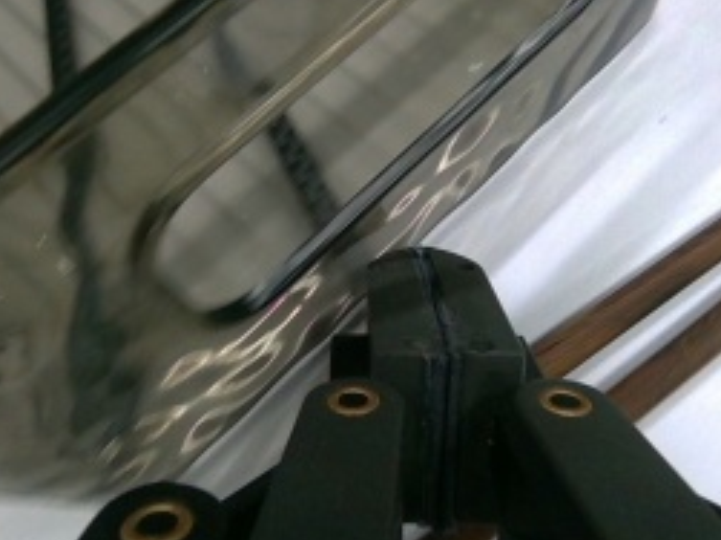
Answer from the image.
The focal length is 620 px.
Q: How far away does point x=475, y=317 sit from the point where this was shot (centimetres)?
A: 8.3 centimetres
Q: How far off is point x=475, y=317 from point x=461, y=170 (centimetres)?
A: 3.5 centimetres
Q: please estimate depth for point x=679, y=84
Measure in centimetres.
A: 12.7 centimetres
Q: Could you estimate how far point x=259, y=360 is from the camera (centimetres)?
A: 10.0 centimetres
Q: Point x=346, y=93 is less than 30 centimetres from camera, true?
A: yes
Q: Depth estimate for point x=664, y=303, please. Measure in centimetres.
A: 11.0 centimetres
